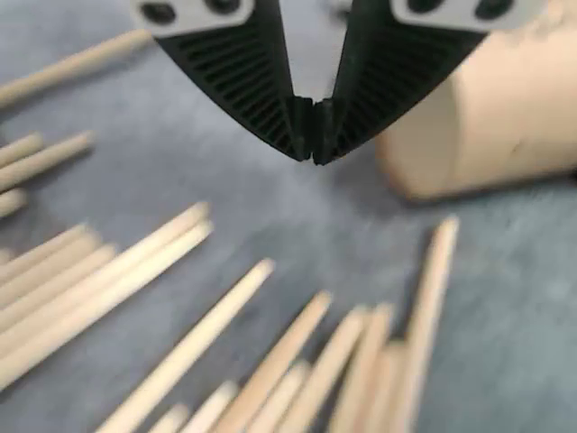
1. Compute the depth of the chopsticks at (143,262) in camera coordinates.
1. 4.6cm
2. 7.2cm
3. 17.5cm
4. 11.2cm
4
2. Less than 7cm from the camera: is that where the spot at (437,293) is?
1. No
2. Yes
1
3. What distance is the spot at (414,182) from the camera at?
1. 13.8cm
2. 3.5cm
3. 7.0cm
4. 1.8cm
1
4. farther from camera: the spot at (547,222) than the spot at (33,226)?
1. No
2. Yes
2
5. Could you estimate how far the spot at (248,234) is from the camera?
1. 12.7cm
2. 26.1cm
1
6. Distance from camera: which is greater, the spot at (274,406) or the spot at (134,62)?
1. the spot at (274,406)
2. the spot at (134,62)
2
